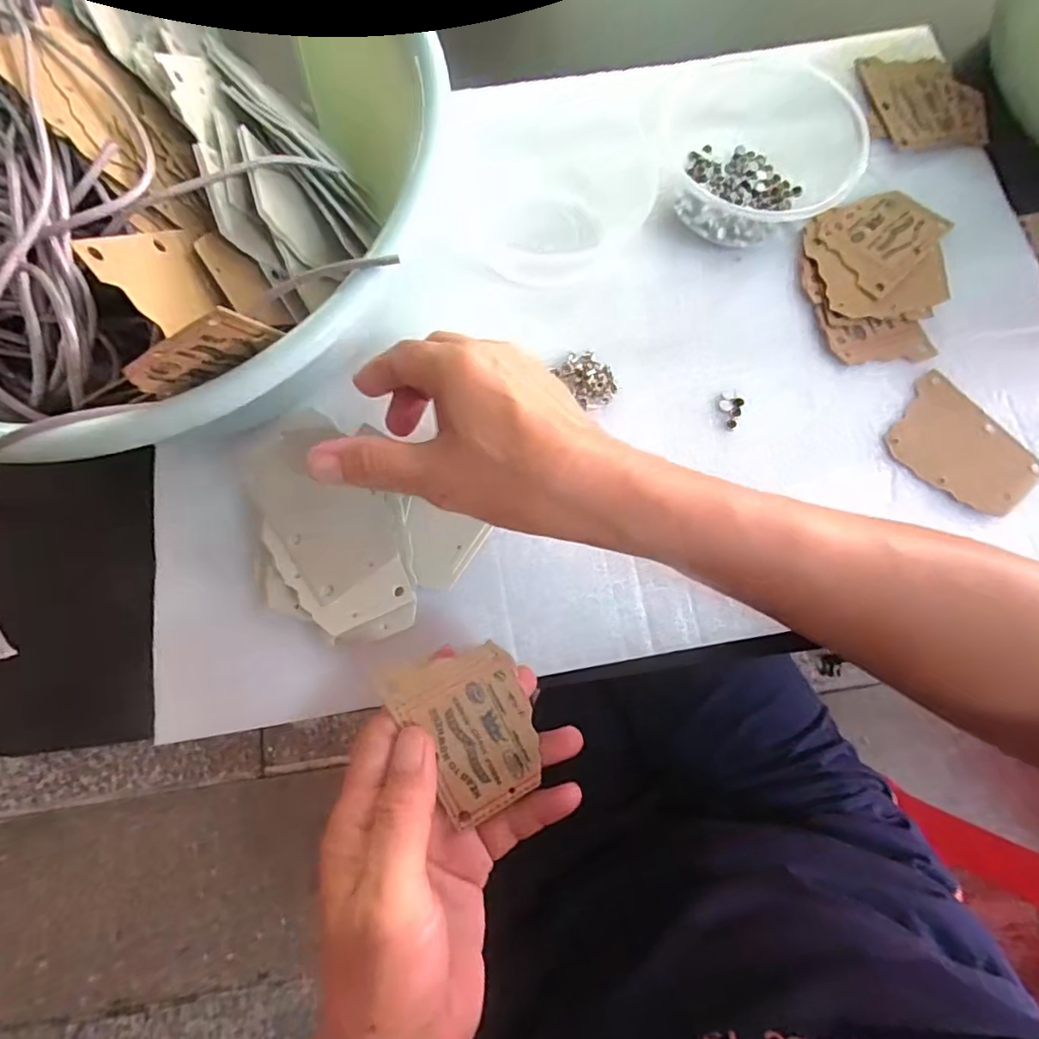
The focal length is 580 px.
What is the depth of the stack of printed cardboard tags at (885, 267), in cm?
34.0
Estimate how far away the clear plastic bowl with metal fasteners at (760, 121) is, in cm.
34.8
